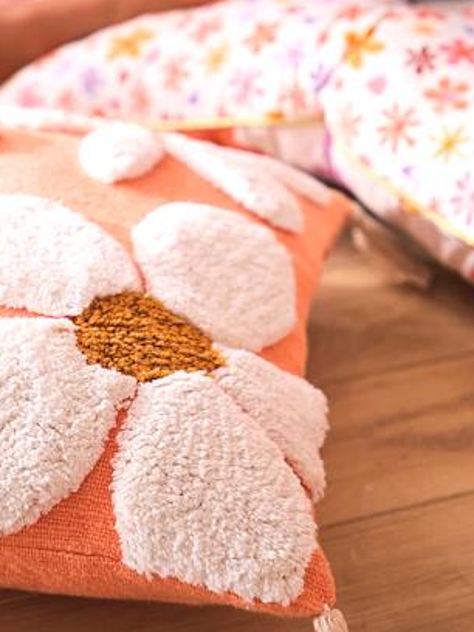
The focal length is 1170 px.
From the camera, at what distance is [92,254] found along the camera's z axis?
0.72 metres

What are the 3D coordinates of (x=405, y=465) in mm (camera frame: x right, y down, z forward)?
(119, 106, 827)

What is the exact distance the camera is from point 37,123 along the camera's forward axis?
87 cm

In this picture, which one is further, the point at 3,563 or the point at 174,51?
the point at 174,51

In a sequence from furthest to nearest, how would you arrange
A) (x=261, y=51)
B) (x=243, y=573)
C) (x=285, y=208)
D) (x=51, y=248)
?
(x=261, y=51), (x=285, y=208), (x=51, y=248), (x=243, y=573)

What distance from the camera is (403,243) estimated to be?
1.06m

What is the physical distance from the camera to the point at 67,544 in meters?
0.62

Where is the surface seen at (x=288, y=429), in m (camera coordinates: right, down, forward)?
(0.03, 0.07, 0.69)

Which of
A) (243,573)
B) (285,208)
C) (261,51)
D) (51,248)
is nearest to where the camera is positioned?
(243,573)

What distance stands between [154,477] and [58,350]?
10 centimetres

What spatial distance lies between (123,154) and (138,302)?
15 cm

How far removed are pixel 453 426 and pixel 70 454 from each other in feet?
1.14

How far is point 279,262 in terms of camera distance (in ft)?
2.66

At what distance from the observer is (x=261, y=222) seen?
842 mm

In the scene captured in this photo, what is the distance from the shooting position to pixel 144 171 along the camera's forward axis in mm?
819

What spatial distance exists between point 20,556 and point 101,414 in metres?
0.09

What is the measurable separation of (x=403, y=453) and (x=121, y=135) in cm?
30

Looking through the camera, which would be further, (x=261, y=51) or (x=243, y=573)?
(x=261, y=51)

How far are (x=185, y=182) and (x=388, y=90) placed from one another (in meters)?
0.23

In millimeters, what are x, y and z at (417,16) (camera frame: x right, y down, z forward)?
(157, -261, 1020)

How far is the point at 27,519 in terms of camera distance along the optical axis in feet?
2.02

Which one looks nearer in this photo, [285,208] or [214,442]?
[214,442]

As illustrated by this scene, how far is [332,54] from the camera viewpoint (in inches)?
39.6
